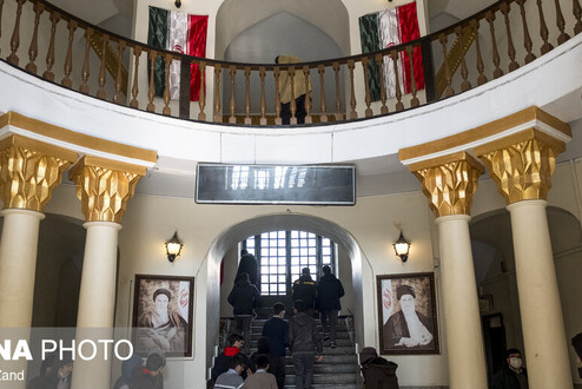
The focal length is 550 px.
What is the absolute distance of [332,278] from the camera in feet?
35.9

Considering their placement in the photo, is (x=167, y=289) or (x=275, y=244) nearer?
(x=167, y=289)

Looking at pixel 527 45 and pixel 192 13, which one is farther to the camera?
pixel 192 13

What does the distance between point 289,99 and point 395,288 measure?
3.70 meters

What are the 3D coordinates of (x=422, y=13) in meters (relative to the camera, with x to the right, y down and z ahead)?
(2.28, -3.13, 9.63)

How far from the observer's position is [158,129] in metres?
7.35

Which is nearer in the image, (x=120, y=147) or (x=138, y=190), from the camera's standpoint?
(x=120, y=147)

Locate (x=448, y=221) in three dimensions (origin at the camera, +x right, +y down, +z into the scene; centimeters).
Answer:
(197, 33, 687)

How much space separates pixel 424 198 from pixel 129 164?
188 inches

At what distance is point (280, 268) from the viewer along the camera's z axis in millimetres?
17912

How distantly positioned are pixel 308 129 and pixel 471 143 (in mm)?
2248

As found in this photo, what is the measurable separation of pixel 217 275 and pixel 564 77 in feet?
21.7

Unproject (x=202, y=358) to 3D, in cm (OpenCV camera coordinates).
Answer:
(-141, 261, 868)

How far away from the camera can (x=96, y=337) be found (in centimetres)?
642

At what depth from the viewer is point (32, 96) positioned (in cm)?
630

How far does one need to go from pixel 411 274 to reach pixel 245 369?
305cm

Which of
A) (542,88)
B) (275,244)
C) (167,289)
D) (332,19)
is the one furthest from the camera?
(275,244)

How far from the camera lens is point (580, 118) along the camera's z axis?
6378 mm

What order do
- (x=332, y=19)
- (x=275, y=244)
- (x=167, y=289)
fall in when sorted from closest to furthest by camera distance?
(x=167, y=289) < (x=332, y=19) < (x=275, y=244)

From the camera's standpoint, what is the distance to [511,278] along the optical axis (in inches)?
437

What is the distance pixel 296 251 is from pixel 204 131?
35.7 ft

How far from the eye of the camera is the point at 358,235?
30.3 ft

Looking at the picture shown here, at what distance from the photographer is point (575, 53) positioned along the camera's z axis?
18.4 ft
